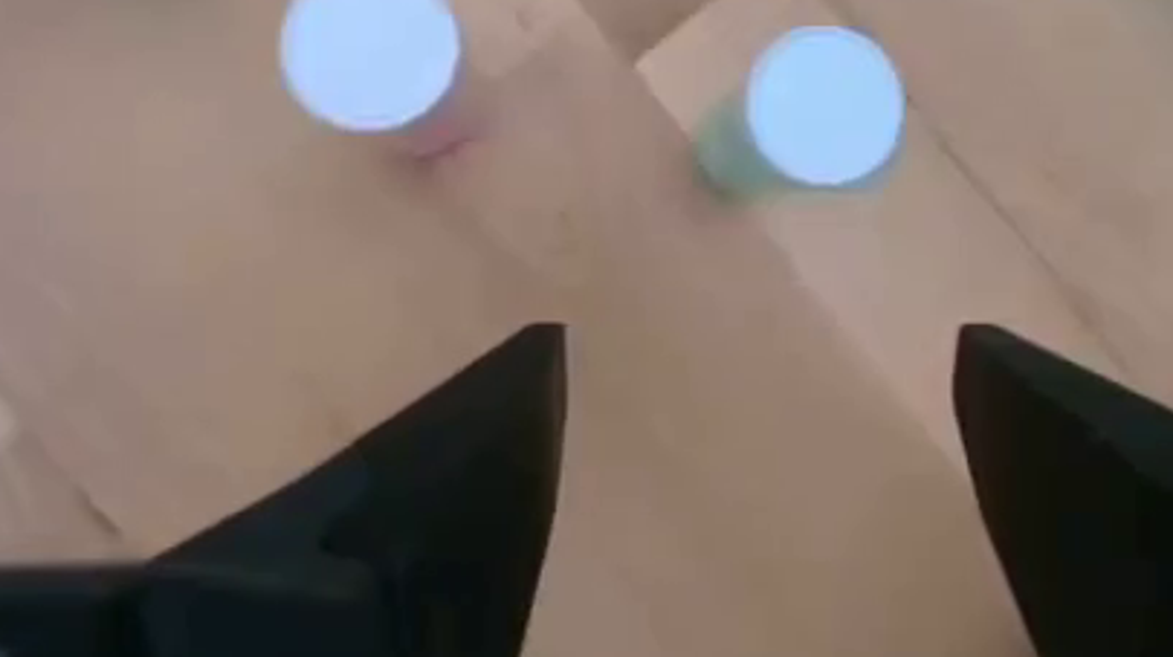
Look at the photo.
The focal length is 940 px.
Q1. Please work out how wide the white cap at (823, 96) is.
A1. 2.4 cm

